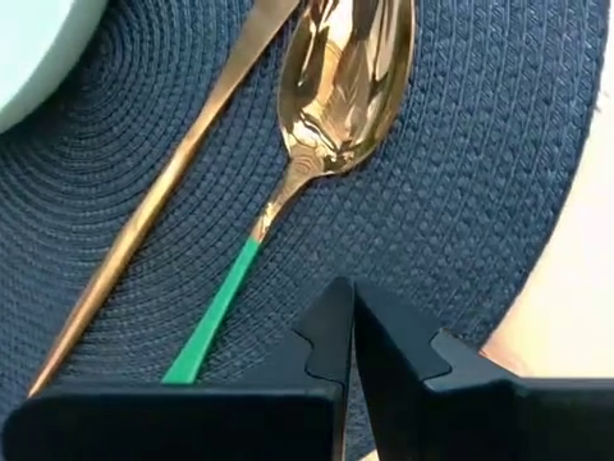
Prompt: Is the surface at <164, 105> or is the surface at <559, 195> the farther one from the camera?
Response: surface at <164, 105>

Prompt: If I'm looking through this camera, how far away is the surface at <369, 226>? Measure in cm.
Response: 13.5

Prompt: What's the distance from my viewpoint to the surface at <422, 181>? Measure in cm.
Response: 13.1

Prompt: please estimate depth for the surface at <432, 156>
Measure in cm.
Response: 13.0

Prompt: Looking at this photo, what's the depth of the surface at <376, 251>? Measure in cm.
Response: 13.5

